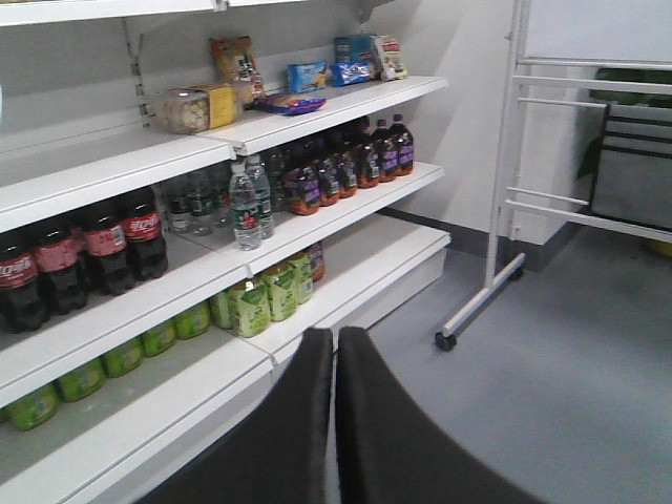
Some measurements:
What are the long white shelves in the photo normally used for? Holding and displaying goods
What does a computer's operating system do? Manages its hardware and programs
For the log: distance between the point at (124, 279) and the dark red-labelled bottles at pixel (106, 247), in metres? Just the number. 0.09
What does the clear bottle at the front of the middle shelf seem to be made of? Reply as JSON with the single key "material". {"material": "plastic"}
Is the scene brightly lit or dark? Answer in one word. Bright
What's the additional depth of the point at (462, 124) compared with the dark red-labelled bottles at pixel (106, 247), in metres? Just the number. 0.83
